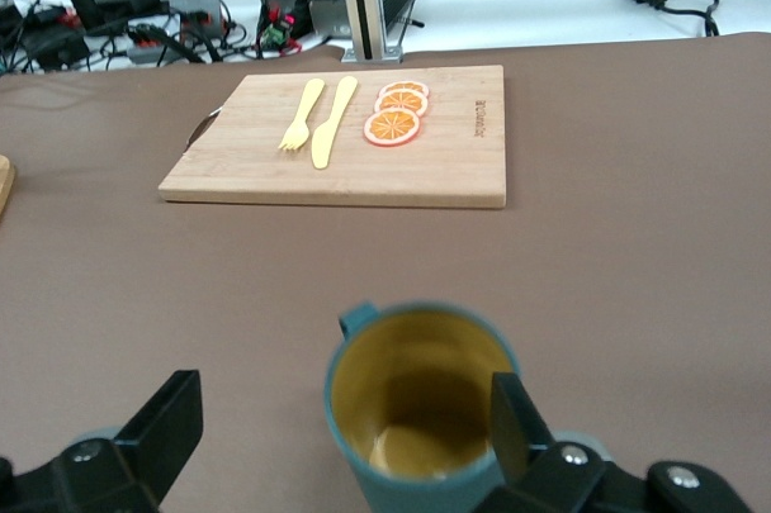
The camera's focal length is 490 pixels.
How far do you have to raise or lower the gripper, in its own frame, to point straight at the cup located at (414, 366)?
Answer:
27 mm down
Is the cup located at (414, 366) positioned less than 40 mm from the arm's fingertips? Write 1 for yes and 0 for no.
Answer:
0
